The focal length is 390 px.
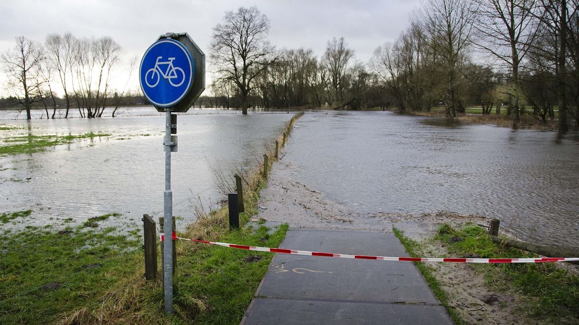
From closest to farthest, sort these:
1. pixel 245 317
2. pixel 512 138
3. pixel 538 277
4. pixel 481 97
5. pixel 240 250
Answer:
pixel 245 317 < pixel 538 277 < pixel 240 250 < pixel 512 138 < pixel 481 97

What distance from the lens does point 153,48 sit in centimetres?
351

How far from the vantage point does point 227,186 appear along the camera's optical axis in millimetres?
11742

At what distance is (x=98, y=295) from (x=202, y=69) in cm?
275

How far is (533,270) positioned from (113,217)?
774cm

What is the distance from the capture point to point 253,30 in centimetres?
6469

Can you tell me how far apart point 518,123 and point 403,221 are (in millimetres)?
36000

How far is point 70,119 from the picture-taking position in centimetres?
6025

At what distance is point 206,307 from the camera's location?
13.0 feet

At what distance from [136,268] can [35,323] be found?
1349 mm

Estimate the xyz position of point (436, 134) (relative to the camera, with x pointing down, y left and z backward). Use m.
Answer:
(-2.19, -11.42, -30.39)

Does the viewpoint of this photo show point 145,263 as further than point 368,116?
No

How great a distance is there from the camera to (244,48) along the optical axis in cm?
6512

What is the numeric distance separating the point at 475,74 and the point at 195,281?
39847 millimetres

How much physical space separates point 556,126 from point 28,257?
3981 centimetres

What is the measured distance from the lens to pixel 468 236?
617cm

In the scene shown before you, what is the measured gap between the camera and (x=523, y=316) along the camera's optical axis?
12.3 feet

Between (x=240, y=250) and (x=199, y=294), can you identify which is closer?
(x=199, y=294)

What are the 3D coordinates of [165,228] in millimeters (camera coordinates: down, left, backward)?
(619, 1157, -3641)

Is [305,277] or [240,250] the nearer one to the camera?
[305,277]

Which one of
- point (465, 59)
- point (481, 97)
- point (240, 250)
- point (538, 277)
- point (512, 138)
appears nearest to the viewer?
point (538, 277)

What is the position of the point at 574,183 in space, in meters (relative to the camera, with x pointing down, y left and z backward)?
(0.65, -8.71, -11.94)

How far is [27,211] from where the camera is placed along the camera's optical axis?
888 cm
